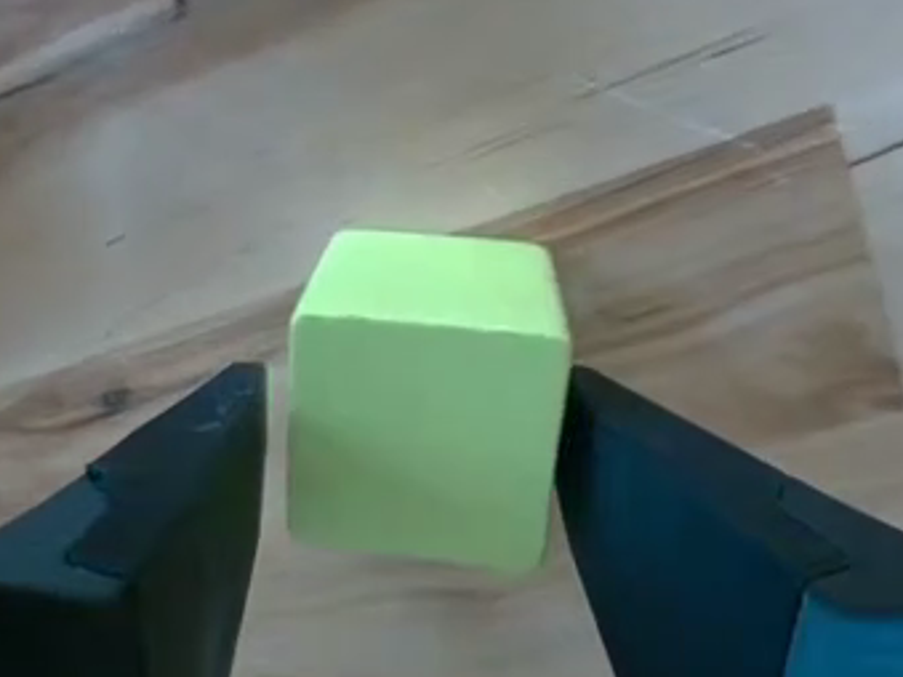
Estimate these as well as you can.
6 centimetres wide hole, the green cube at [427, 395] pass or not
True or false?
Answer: true
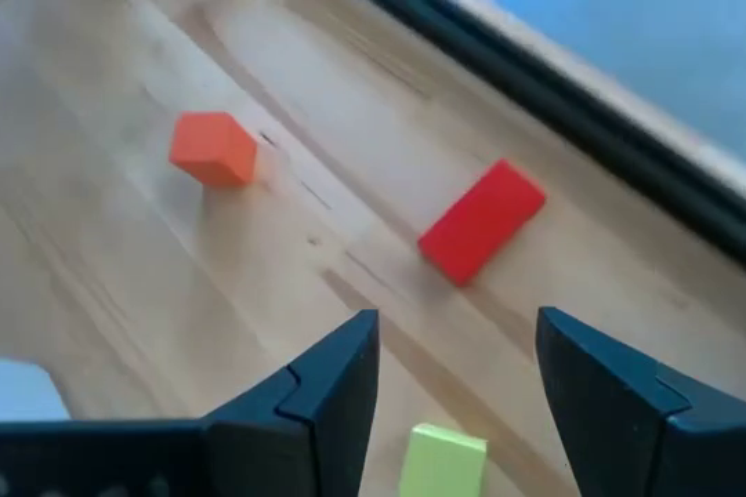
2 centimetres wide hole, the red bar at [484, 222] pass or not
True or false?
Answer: false
